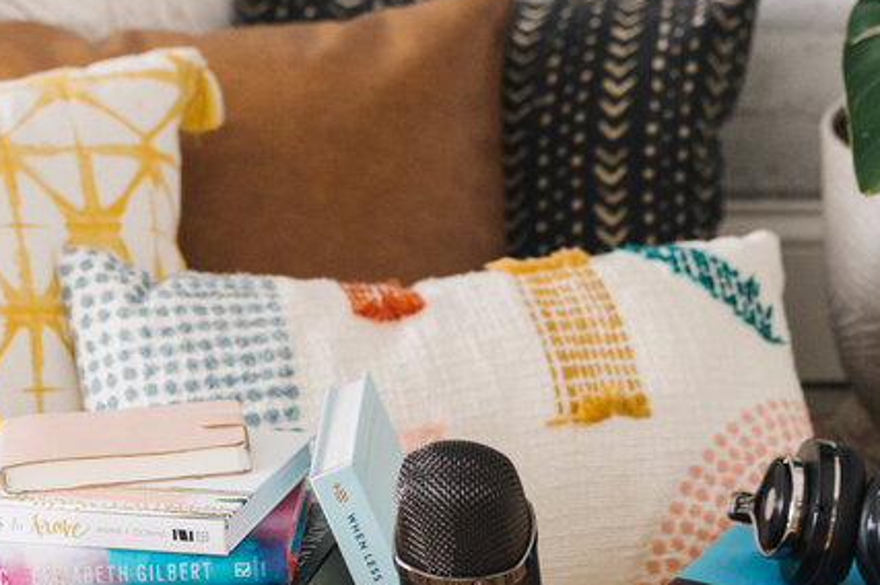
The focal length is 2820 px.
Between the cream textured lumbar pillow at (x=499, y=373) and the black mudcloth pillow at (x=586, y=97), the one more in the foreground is the cream textured lumbar pillow.
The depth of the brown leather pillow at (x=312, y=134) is 2.09 metres.
